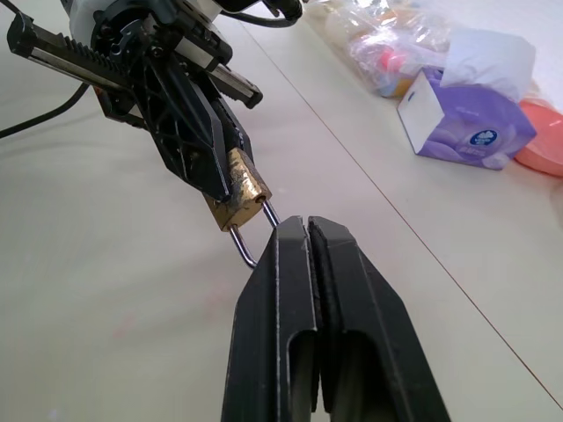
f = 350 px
In this picture, how far from the camera is the point at (389, 291)?
A) 0.119 m
B) 0.220 m
C) 0.065 m
C
The point at (213, 106) from the point at (131, 71), distance?
A) 0.036 m
B) 0.054 m
A
i need the depth for the point at (348, 81)
A) 0.783 m
B) 0.280 m
C) 0.168 m
D) 0.469 m
D
between the point at (26, 25) and the point at (131, 71) which is further from camera
A) the point at (131, 71)
B) the point at (26, 25)
A
Where along the depth axis is the point at (213, 106), counting from the camera?
A) 0.156 m
B) 0.293 m
A
ok so the point at (368, 71) and the point at (468, 42), which one is further away from the camera in this shot
A) the point at (368, 71)
B) the point at (468, 42)
A
How far does the point at (348, 81) sit from the point at (468, 42)?
A) 0.091 m
B) 0.150 m
B
